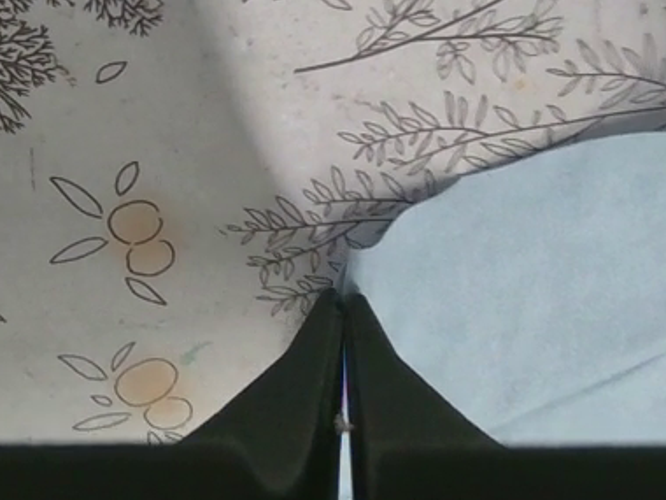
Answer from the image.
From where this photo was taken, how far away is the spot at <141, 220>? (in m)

From the viewpoint of this photo, the spot at <141, 220> is 0.140 m away.

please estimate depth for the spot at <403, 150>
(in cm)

In this image, the depth of the spot at <403, 150> is roughly 14.8 cm.

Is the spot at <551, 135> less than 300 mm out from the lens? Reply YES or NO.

YES

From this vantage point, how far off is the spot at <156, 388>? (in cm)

Looking through the camera, the spot at <156, 388> is about 15.9 cm away.

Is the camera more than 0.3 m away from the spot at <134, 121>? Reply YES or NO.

NO

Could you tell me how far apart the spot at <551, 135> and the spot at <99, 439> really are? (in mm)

Taking depth into account, the spot at <551, 135> and the spot at <99, 439> are 116 mm apart.

